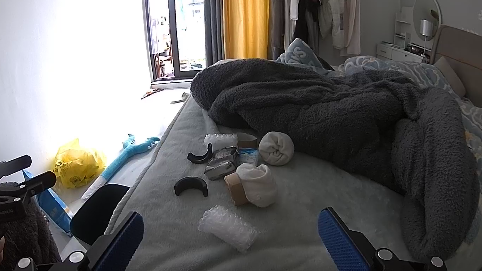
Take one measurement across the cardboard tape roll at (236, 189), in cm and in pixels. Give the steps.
Actual size ≈ 4.5 cm
Opposite edges: (230, 174), (242, 205)
Apparent size = sqrt((242 - 230)^2 + (205 - 174)^2) = 33 px
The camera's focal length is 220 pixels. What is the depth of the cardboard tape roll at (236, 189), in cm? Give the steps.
Distance = focal length * actual size / apparent size = 220 * 4.5 / 33 = 30.0 cm
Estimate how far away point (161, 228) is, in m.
0.271
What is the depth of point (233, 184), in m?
0.281
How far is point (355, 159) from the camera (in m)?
0.363
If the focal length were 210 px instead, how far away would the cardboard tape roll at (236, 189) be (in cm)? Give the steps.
Distance = focal length * actual size / apparent size = 210 * 4.5 / 33 = 28.6 cm
